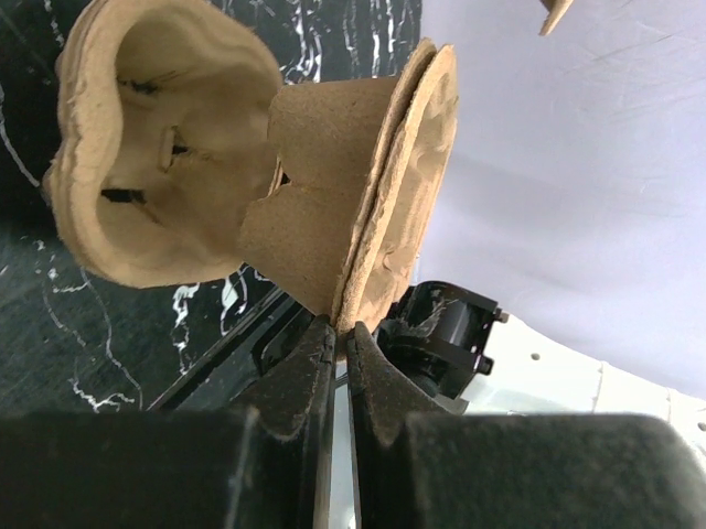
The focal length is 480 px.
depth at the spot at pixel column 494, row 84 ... 0.54 meters
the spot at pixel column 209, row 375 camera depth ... 0.31 meters
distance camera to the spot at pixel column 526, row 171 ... 0.58 meters
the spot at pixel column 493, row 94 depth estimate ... 0.55 meters
